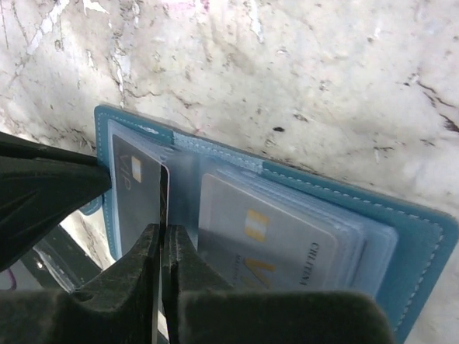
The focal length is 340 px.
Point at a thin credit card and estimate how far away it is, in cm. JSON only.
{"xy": [269, 246], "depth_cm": 11.4}
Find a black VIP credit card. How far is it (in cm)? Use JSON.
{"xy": [140, 172], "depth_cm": 15.7}
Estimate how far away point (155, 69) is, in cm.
14.3
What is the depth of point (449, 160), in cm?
8.5
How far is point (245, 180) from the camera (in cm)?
12.0
